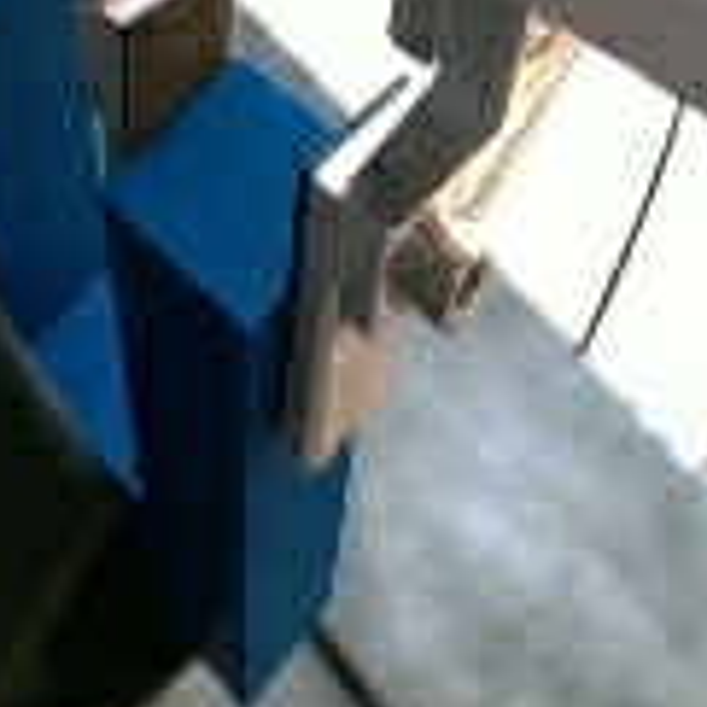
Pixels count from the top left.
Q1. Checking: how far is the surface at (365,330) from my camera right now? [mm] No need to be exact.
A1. 121 millimetres

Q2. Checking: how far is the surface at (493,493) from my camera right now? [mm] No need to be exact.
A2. 428 millimetres

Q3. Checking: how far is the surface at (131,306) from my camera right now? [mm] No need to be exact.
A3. 138 millimetres

